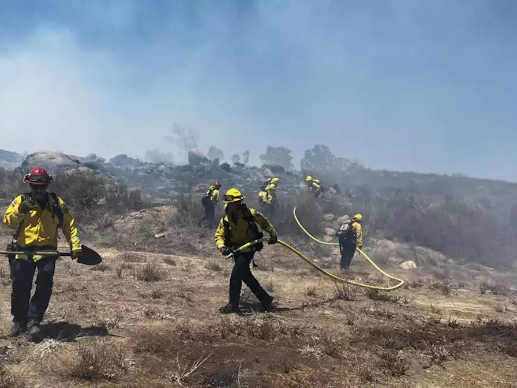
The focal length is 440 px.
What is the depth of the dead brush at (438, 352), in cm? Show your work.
Opposite edges: (427, 353), (451, 353)
Physical size parallel to the image plane ≈ 26.1 cm
Size in the image = 451 - 427 = 24 px
Distance = focal length · physical size / size in the image = 440 · 26.1 / 24 = 478.5 cm
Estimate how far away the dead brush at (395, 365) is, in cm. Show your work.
Opposite edges: (378, 363), (409, 363)
Physical size parallel to the image plane ≈ 31.6 cm
Size in the image = 409 - 378 = 31 px
Distance = focal length · physical size / size in the image = 440 · 31.6 / 31 = 448.5 cm
